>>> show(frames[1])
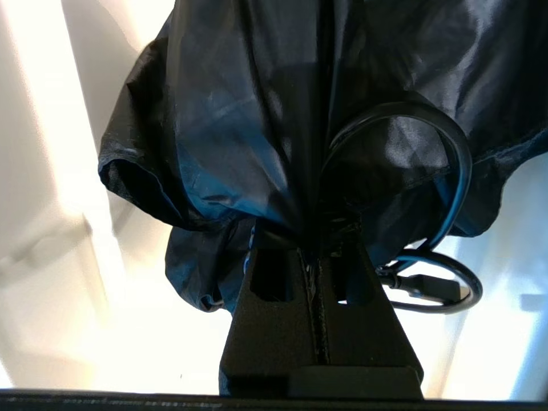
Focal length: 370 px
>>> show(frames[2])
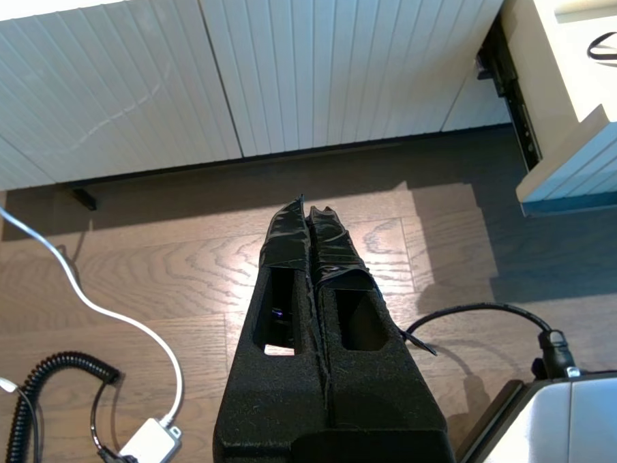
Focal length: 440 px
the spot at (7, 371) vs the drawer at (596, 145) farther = spot at (7, 371)
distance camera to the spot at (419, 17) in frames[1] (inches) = 4.1
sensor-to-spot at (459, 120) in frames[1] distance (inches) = 4.4
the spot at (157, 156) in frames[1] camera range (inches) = 4.7
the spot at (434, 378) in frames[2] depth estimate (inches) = 27.3
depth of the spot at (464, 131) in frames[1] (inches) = 4.5
